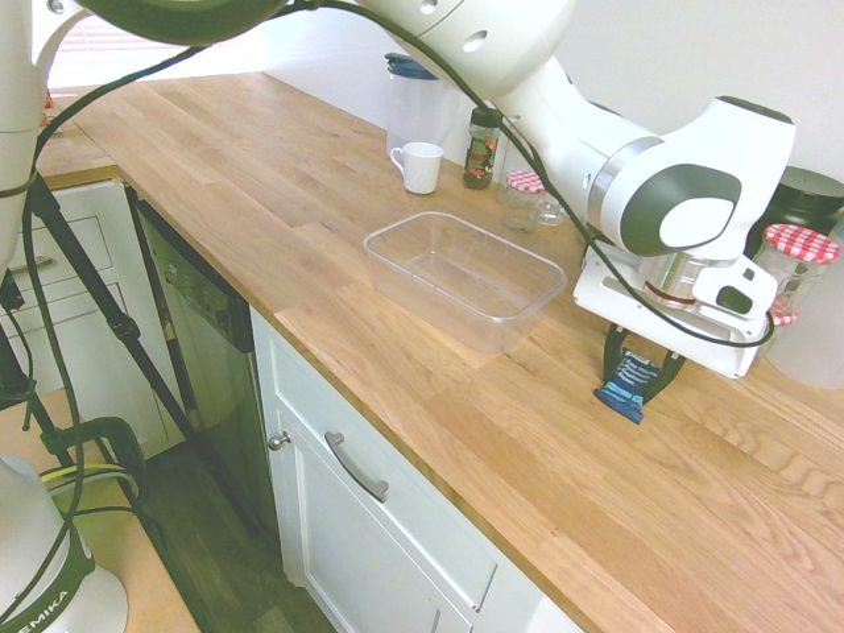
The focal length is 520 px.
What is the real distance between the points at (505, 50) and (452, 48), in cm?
2.9
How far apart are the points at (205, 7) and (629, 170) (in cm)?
34.0
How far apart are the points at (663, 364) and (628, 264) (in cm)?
12.5
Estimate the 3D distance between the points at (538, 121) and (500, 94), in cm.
14.8
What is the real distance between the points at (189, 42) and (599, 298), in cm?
50.0
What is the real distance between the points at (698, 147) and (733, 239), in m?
0.109
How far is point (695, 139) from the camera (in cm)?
41.6
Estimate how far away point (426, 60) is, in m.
0.304
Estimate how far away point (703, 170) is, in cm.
40.4
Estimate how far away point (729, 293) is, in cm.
48.4
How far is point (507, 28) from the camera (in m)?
0.275
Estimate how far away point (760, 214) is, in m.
0.458
